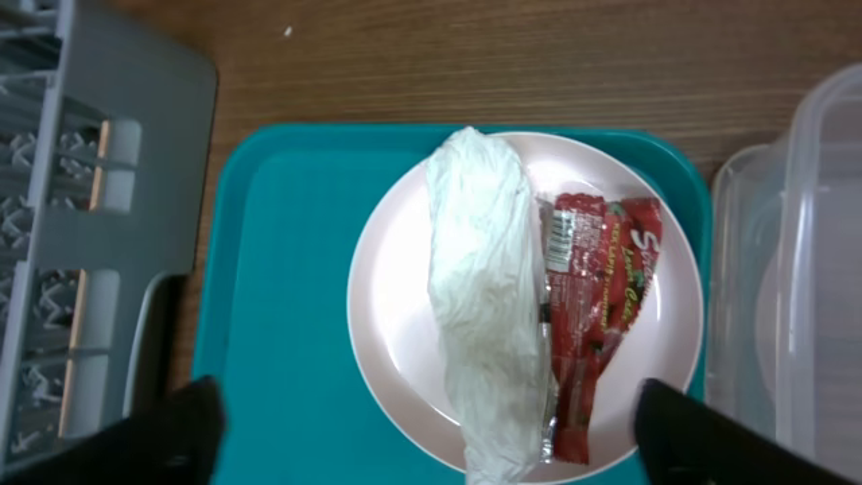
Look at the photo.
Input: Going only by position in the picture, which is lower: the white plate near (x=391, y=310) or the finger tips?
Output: The finger tips.
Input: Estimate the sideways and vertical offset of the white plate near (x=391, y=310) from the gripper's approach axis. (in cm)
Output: 2 cm left / 7 cm down.
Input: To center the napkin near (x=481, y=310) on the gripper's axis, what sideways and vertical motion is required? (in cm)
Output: 3 cm right / 6 cm down.
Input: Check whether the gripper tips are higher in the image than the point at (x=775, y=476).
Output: Yes.
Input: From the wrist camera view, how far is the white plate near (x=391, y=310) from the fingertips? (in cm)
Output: Approx. 16 cm.
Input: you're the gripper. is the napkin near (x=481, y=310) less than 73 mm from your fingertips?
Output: No.
